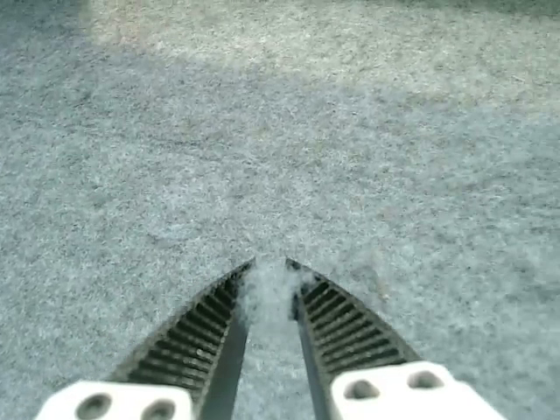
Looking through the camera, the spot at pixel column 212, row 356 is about 94 mm away.
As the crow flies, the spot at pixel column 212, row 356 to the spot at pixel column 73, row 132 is 212 mm.
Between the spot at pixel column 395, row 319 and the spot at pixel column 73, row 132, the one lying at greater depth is the spot at pixel column 73, row 132.
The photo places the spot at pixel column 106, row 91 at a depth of 266 mm.
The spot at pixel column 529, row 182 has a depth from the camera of 201 mm.
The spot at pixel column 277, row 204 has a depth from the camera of 210 mm.
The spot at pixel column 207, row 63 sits 269 mm from the camera.
